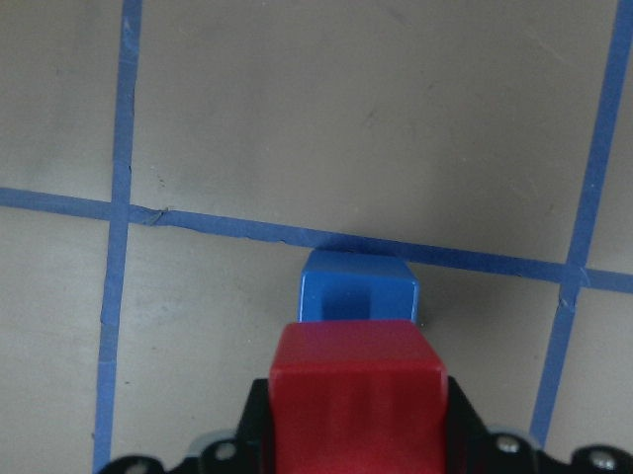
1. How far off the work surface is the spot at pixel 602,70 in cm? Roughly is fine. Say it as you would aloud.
Zero centimetres
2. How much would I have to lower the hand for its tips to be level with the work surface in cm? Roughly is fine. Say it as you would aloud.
Nine centimetres
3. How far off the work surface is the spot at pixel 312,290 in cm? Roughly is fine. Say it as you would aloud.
Five centimetres
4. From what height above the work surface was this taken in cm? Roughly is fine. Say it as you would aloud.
Twenty-four centimetres
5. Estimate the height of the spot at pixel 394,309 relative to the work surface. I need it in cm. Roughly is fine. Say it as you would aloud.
Five centimetres
